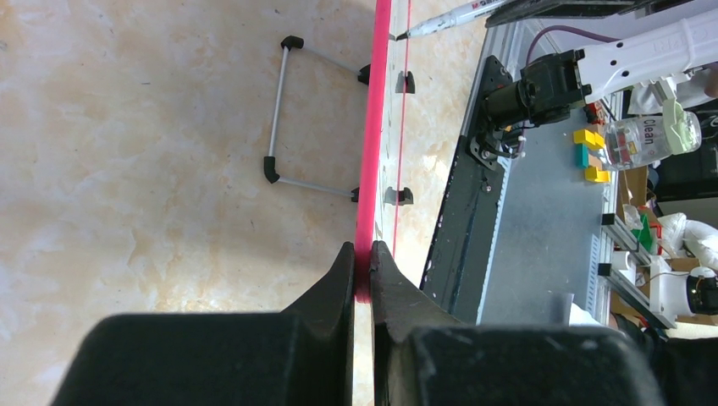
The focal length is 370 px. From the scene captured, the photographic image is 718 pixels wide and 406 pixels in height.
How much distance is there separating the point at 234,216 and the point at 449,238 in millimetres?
297

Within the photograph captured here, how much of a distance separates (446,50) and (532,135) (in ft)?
0.836

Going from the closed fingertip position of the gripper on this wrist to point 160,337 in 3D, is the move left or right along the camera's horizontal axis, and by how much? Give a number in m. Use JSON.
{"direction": "left", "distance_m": 0.018}

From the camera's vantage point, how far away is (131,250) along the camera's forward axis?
0.908 feet

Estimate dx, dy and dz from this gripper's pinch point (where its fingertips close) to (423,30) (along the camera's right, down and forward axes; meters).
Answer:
(0.035, -0.122, 0.066)

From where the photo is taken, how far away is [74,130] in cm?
26.3

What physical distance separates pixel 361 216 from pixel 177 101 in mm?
252

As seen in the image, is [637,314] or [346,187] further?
[637,314]

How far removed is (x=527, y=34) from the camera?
2.385 feet

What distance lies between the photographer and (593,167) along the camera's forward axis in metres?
0.808

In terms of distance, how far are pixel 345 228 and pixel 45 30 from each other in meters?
0.293

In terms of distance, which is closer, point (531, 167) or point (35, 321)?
point (35, 321)

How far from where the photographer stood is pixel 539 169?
2.271 feet

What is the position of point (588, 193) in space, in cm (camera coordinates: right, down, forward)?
(50.9, -2.2, 82.6)

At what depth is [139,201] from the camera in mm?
283

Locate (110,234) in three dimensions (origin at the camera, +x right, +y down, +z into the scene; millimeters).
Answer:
(-189, 24, 269)

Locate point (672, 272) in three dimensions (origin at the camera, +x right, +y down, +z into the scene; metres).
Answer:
(0.789, 0.179, 0.927)

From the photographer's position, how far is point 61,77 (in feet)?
0.857

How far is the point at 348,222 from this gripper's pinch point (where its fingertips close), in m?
0.257

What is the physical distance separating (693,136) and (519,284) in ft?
1.811

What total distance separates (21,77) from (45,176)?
0.069 m

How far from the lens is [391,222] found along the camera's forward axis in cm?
44.0

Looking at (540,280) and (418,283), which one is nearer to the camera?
(418,283)

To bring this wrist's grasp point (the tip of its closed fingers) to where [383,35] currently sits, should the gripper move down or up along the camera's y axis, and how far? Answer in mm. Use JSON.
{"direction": "up", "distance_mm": 88}

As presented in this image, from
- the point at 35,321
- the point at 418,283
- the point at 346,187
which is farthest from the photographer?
the point at 418,283

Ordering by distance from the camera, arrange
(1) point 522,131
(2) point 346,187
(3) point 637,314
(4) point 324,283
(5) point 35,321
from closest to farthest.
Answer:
(4) point 324,283, (5) point 35,321, (2) point 346,187, (1) point 522,131, (3) point 637,314

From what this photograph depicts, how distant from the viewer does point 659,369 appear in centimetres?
92.5
